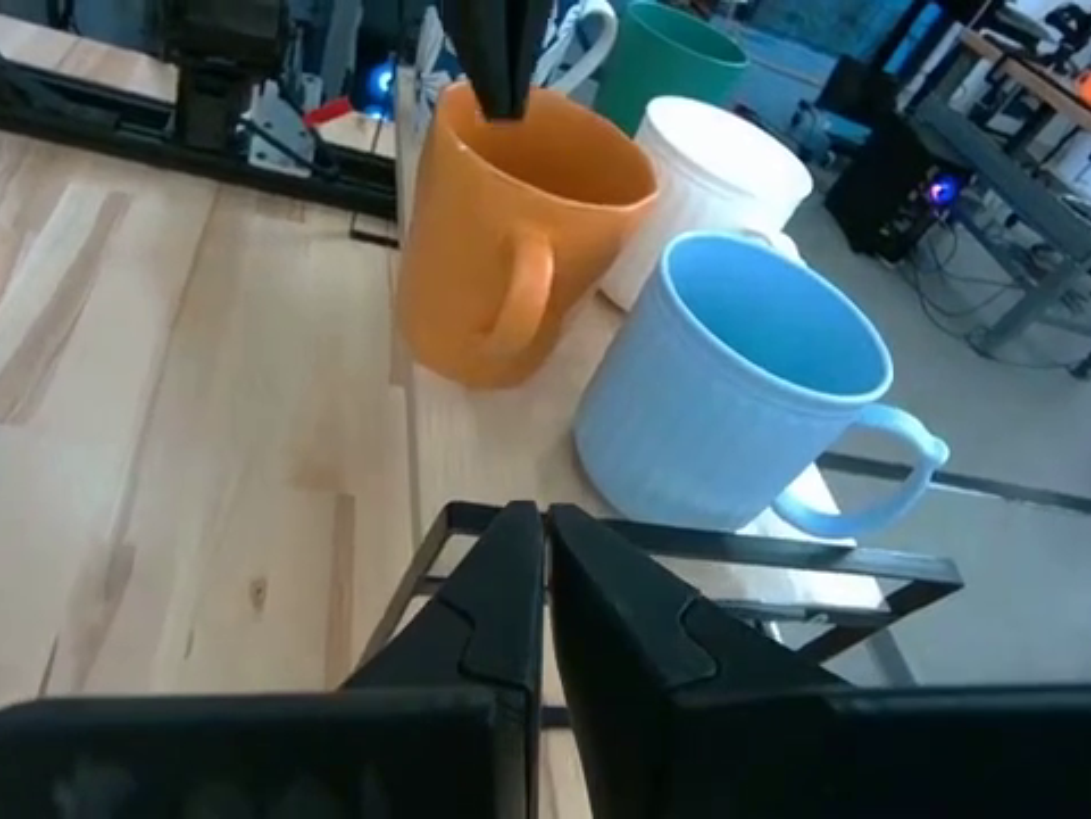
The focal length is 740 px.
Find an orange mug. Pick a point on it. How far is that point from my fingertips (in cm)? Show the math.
Where the fingertips would meet: at (560, 530), depth ≈ 10.9 cm
Orange mug: at (546, 237), depth ≈ 24.9 cm
Ahead = object depth − fingertip depth = 24.9 − 10.9 = 14.0 cm
Right of the fingertips ≈ 0.9 cm
Down from the fingertips ≈ -7.5 cm
Distance = √(ahead² + right² + down²) = √(14.0² + 0.9² + (-7.5)²) = 15.9 cm
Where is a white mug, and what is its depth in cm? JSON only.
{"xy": [733, 178], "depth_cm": 32.2}
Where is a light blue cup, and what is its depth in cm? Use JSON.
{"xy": [678, 412], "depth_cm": 24.1}
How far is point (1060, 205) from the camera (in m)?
2.847
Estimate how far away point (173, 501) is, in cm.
39.0
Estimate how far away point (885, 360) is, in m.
0.245
